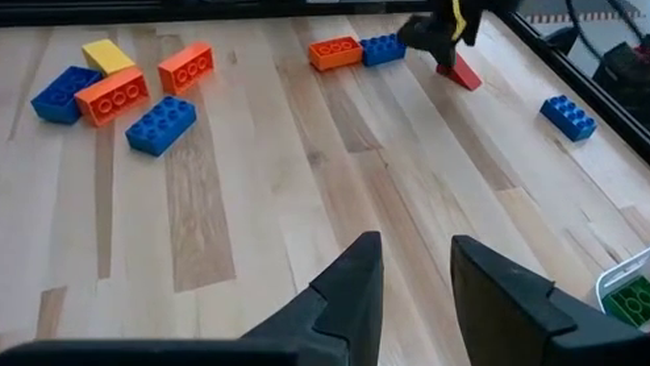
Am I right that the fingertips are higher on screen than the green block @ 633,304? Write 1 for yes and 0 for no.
1
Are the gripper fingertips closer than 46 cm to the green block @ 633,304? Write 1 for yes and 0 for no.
1
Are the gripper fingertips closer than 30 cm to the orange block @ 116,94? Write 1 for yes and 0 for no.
0
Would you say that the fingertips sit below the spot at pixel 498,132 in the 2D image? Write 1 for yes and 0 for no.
1
